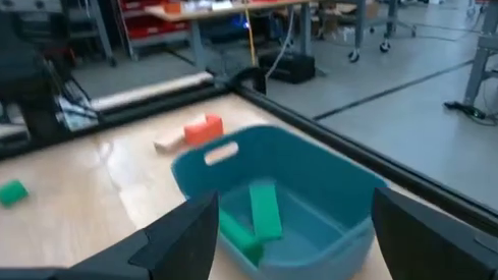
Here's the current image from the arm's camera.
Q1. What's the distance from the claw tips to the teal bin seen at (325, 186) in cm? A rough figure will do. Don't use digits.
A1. twenty-six centimetres

